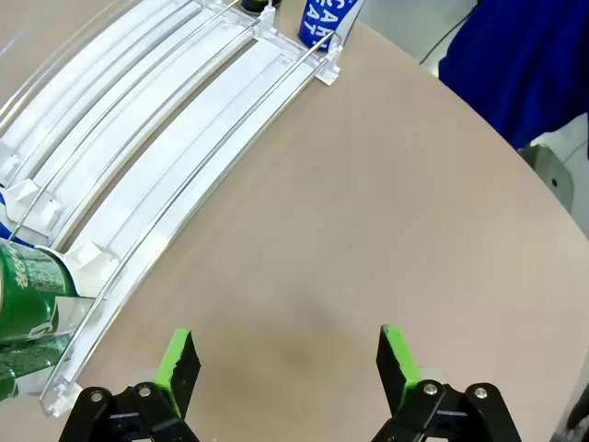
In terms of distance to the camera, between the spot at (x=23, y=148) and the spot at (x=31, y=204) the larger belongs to the spot at (x=23, y=148).
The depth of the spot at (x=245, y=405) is 9.1 inches.
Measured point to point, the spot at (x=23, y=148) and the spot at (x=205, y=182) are 7.3 inches apart.
